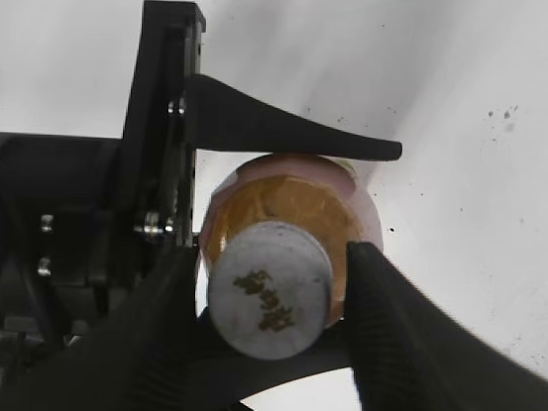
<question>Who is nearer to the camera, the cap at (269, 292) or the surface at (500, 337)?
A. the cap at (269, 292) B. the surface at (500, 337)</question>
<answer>A.</answer>
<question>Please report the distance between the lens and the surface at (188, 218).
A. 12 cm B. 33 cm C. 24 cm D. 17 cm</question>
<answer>D.</answer>
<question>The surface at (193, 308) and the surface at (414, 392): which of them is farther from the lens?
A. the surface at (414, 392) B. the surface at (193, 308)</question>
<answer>B.</answer>
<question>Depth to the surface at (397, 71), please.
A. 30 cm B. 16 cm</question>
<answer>A.</answer>
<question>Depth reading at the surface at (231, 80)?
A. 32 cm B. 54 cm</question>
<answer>A.</answer>
